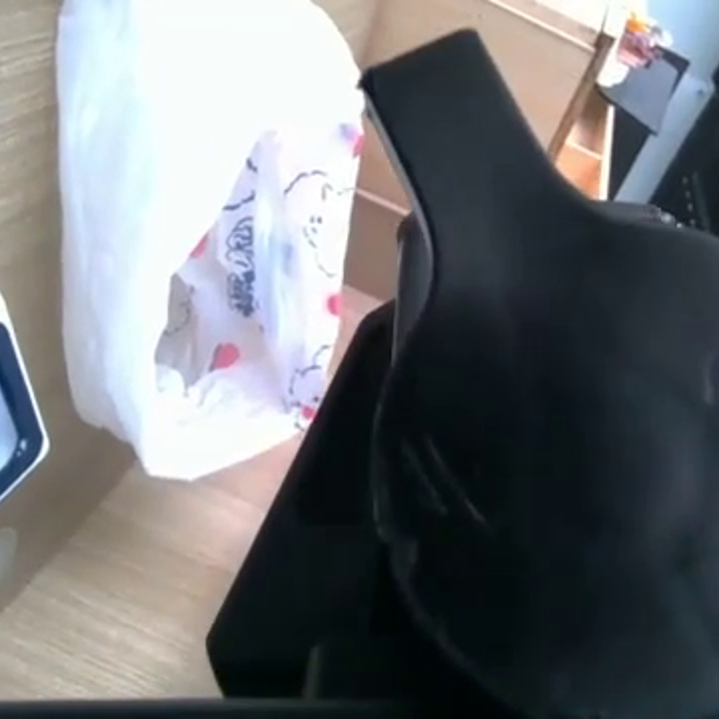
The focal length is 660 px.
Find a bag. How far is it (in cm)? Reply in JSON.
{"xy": [210, 102], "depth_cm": 30.0}
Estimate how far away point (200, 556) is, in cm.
58.1
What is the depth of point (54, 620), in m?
0.503
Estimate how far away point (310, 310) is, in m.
0.513
